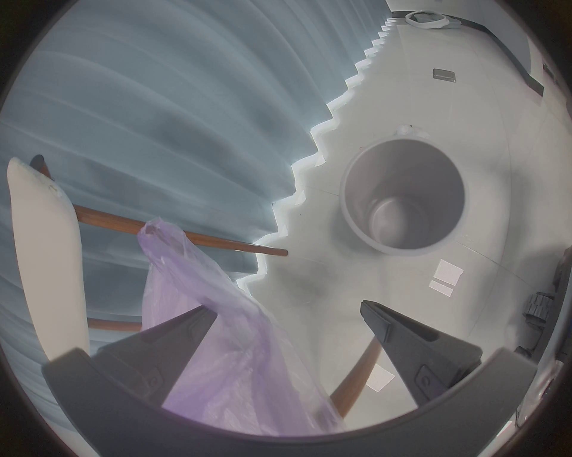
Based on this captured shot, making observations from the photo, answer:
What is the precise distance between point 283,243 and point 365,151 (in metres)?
0.477

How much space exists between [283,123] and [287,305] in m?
0.683

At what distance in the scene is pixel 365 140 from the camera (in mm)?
523

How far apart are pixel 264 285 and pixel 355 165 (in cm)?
59.3

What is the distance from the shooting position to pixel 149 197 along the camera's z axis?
315 mm

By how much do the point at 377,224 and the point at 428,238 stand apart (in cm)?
15.7

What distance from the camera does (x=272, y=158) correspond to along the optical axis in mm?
548

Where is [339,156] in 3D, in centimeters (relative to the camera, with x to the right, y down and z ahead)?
(22.3, -30.5, 58.5)

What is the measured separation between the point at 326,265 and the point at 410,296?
28.2 centimetres

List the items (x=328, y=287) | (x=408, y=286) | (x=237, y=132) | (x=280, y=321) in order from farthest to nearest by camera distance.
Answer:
(x=280, y=321) → (x=328, y=287) → (x=237, y=132) → (x=408, y=286)

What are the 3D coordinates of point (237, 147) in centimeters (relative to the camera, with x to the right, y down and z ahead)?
(-13.6, -22.9, 38.9)

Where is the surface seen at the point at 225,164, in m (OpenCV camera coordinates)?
(-0.190, -0.202, 0.444)

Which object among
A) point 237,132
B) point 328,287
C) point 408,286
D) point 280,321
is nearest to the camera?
point 408,286

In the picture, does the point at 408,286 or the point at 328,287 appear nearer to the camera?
the point at 408,286

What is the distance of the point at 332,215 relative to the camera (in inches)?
21.63

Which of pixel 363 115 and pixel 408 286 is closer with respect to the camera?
pixel 408 286

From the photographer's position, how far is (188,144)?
34.5 cm

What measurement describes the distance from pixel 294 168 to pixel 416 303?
703mm

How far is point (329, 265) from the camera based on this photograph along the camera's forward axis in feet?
1.676

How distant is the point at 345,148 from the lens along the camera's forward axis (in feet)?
1.890

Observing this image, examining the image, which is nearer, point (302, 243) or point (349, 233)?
point (349, 233)

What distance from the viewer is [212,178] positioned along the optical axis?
1.483 feet

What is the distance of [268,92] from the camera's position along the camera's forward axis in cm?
36.3
